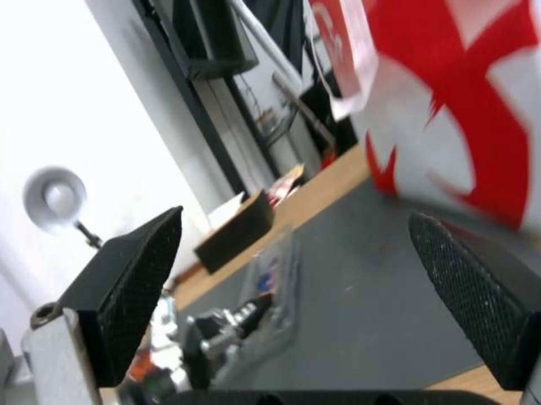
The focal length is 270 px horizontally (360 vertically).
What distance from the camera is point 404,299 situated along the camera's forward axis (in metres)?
0.297

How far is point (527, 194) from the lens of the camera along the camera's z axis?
235 mm

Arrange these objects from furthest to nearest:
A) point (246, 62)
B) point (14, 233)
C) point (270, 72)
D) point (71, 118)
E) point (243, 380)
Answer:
point (270, 72) → point (246, 62) → point (14, 233) → point (71, 118) → point (243, 380)

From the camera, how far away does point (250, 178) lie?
1343mm

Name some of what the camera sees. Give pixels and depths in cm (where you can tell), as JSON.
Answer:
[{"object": "bag", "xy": [479, 112], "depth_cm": 23.4}, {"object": "container", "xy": [276, 287]}]

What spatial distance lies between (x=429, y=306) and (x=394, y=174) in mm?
178

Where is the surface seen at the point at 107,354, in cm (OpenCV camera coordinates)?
(-4.2, 2.8, 7.0)

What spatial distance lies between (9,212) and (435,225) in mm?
1410

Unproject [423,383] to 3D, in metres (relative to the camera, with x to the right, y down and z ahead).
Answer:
(0.127, 0.110, 0.226)

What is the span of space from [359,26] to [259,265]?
15.31 inches

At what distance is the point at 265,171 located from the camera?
150.1 cm

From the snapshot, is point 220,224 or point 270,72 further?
point 270,72

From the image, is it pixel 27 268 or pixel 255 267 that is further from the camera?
pixel 27 268

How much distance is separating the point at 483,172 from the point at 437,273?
0.220m

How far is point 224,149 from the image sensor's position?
1.016 metres

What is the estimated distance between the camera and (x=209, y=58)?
102.2 cm

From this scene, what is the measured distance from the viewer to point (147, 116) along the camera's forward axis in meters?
0.870

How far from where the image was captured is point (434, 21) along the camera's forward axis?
22.6cm
